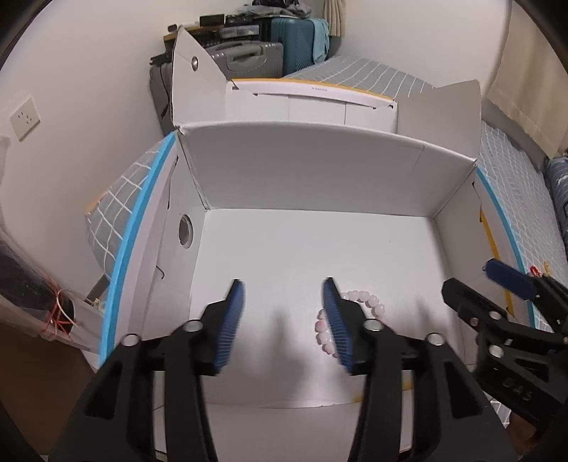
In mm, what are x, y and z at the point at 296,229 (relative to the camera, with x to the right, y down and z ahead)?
(16, -4, 254)

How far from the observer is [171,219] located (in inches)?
6.67

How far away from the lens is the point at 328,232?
0.254 meters

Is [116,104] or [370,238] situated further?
[116,104]

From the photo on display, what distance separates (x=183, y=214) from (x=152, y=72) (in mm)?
638

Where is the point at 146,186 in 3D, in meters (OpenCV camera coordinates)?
(-0.095, -0.033, 0.129)

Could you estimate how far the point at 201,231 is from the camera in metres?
0.243

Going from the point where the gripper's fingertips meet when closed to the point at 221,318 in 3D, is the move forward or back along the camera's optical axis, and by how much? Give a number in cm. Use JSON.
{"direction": "back", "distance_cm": 4.8}

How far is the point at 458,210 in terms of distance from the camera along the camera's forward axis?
8.60 inches

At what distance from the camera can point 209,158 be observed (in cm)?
19.4

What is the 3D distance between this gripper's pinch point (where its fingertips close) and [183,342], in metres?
0.074

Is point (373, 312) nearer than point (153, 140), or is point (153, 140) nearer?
point (373, 312)

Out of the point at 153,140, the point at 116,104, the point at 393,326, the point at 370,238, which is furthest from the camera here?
the point at 153,140

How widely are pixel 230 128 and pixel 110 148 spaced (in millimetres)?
660

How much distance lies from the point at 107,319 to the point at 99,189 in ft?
2.402

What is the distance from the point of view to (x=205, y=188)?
0.230 m

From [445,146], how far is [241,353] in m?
0.369

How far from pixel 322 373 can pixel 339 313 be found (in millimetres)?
132

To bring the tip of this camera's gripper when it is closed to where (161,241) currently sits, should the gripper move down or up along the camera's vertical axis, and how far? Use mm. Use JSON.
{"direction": "up", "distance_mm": 29}

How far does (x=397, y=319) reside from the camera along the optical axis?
0.655ft

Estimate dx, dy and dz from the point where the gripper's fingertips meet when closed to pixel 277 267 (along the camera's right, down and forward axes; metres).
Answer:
(-0.005, 0.001, 0.099)

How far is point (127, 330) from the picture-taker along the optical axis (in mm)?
97

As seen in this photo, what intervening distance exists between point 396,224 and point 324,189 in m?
0.117

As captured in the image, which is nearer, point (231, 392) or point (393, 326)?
point (231, 392)

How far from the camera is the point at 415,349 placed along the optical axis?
0.208 feet

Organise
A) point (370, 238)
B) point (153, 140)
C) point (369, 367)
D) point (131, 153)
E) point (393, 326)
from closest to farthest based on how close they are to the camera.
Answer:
point (369, 367)
point (393, 326)
point (370, 238)
point (131, 153)
point (153, 140)

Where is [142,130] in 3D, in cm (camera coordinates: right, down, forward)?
(-49.6, -36.4, 59.5)
